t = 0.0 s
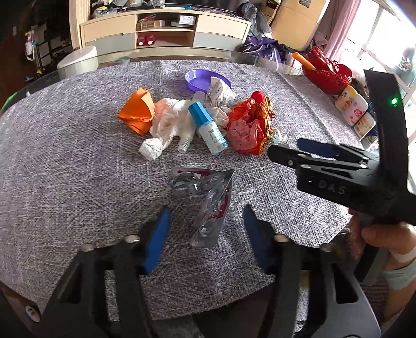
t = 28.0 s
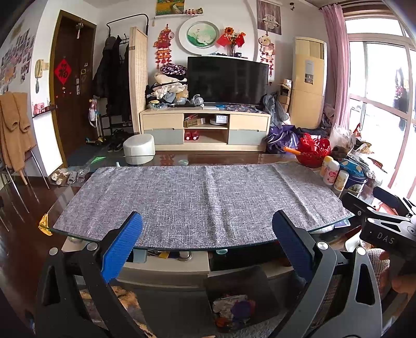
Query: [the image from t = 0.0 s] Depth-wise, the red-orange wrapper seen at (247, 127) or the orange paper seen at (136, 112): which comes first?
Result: the orange paper
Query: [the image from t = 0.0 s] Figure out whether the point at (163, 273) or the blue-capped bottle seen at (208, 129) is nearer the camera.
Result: the point at (163, 273)
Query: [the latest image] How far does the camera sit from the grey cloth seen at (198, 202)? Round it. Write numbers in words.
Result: forty-seven centimetres
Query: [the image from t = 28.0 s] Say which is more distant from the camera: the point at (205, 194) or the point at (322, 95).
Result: the point at (322, 95)
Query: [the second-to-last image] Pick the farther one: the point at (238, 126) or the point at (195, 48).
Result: the point at (195, 48)
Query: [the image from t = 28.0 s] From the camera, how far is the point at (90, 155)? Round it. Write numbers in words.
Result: one hundred sixty-five centimetres
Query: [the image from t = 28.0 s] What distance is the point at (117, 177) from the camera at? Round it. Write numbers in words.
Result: fifty-seven centimetres
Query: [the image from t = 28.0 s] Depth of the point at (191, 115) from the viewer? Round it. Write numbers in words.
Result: one hundred seventy-five centimetres
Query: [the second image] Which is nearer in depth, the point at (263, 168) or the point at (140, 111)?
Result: the point at (263, 168)
